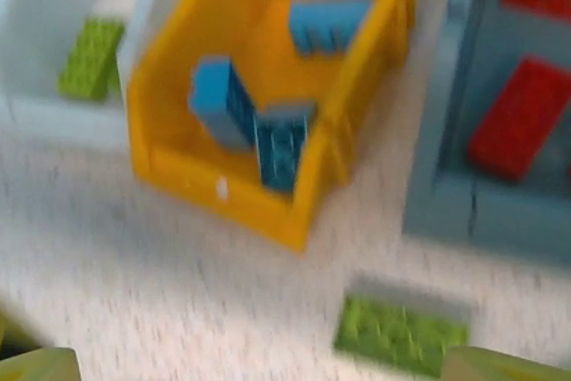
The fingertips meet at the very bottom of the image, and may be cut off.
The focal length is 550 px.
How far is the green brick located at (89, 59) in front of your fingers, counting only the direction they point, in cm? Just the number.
32.0
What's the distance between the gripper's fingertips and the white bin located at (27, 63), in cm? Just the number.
35.6
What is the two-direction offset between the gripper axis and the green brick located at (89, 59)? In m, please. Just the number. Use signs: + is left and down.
[0.120, 0.028]
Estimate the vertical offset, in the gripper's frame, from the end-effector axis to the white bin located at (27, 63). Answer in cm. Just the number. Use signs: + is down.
3.0
